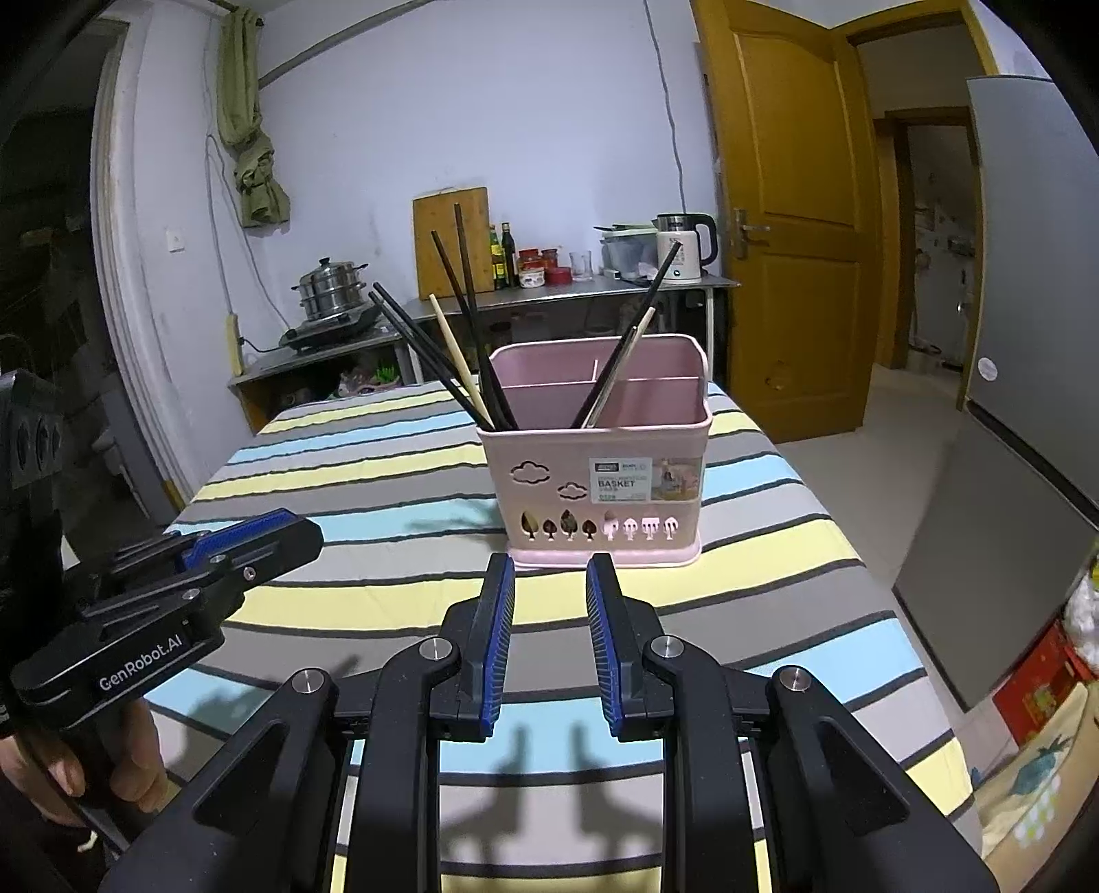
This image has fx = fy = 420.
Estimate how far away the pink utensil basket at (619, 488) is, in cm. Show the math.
Real size ≈ 13.5 cm
Edge pixels: (486, 452), (705, 449)
Size in the image = √((705 - 486)² + (452 - 449)²) = 219 px
Depth = focal length × real size / size in the image = 420 × 13.5 / 219 = 25.9 cm
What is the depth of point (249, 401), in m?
1.313
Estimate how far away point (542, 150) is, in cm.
134.9
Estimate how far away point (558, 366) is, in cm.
32.3
